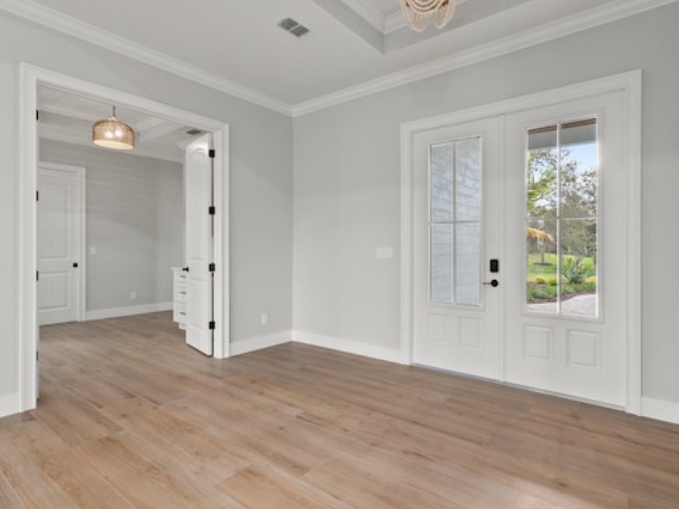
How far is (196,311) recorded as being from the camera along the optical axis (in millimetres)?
4681

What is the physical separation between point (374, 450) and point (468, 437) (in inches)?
24.5

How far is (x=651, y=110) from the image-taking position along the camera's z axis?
2596 millimetres

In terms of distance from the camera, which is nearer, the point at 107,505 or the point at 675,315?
the point at 107,505

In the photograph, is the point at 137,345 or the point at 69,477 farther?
the point at 137,345

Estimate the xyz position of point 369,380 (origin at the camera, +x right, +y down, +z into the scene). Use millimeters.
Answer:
(279, 1140, 3584)

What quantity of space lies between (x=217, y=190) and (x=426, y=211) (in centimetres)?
226

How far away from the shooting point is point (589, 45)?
112 inches

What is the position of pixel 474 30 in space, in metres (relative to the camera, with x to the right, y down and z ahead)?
(1.11, -1.84, 3.07)

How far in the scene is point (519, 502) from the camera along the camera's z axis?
1861mm

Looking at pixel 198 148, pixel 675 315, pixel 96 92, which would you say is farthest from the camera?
pixel 198 148

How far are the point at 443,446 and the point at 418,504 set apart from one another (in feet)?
1.92

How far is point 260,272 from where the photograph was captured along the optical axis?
4.70 m

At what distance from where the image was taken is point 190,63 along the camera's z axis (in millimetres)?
3855

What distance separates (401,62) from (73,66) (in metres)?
2.80

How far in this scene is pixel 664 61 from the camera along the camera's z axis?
255 cm

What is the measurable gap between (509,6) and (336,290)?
3183 mm

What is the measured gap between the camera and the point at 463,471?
2123 millimetres

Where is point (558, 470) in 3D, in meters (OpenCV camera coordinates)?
(1.20, 1.17, 2.11)

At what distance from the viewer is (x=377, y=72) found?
3936 mm

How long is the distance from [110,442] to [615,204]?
3.80m

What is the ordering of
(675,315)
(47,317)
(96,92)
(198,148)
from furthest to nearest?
(47,317) → (198,148) → (96,92) → (675,315)

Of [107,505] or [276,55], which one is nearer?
[107,505]
